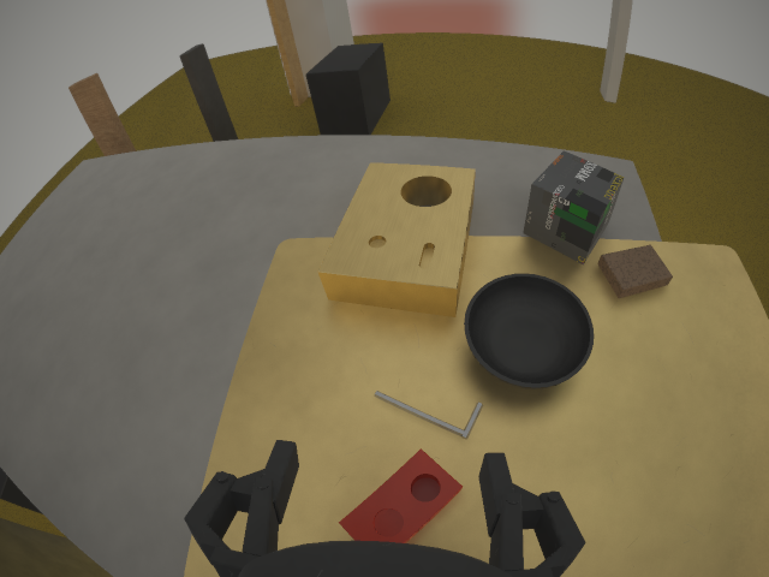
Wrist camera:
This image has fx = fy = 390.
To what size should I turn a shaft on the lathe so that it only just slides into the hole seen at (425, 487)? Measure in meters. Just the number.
0.018

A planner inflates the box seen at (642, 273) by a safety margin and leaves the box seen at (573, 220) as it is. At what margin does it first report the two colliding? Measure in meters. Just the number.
0.011

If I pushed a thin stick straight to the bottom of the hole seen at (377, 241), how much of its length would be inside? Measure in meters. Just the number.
0.004

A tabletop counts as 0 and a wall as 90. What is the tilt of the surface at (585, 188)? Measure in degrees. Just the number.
0

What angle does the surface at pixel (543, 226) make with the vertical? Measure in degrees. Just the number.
0

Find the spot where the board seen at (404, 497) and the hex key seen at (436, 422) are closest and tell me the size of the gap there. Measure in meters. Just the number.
0.022

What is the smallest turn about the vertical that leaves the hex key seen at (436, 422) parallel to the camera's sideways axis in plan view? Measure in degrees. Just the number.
30

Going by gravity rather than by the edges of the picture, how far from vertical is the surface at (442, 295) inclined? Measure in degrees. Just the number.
0

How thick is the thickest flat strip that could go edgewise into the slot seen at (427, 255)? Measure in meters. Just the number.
0.009

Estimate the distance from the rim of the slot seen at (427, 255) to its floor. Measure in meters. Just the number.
0.006

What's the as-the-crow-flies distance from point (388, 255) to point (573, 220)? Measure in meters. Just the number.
0.160

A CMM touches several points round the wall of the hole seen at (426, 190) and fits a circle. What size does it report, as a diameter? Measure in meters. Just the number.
0.047

